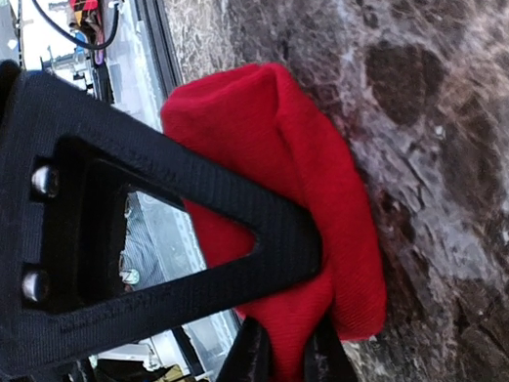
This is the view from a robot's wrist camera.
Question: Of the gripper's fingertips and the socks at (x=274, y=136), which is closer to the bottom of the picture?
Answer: the gripper's fingertips

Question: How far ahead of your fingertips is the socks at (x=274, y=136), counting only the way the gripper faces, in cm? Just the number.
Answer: 1.8

